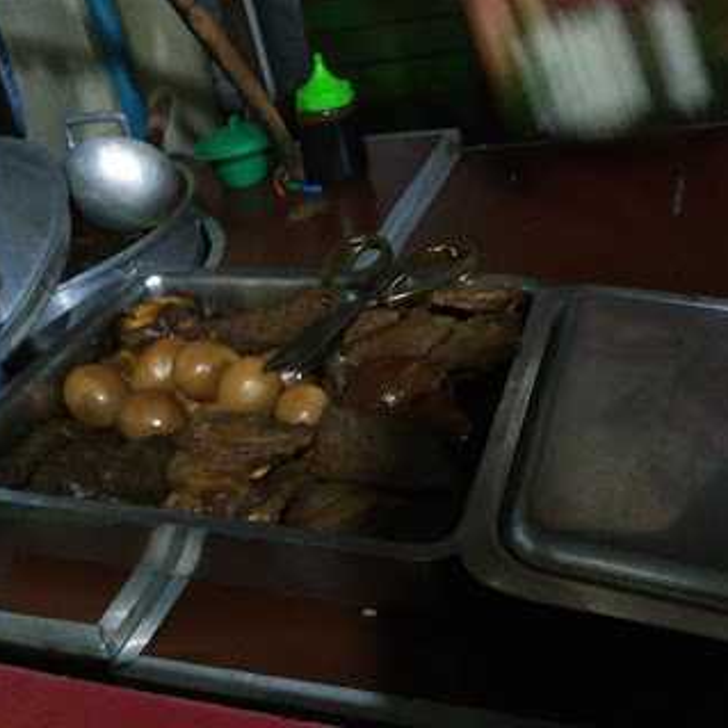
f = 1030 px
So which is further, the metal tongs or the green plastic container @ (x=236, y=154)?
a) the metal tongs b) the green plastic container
b) the green plastic container
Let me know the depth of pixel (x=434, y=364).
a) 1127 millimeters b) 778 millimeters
b) 778 millimeters
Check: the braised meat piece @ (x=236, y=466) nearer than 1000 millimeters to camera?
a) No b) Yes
b) Yes
